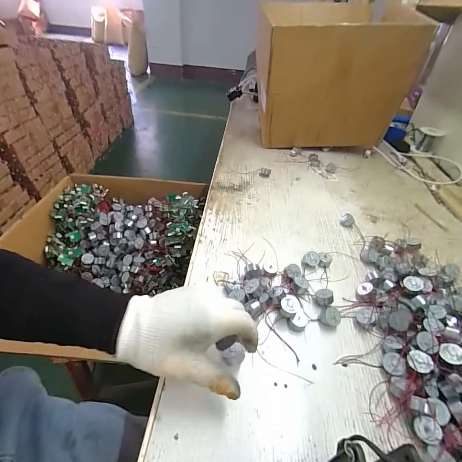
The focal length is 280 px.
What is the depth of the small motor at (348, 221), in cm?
55.5
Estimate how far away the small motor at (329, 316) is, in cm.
37.7
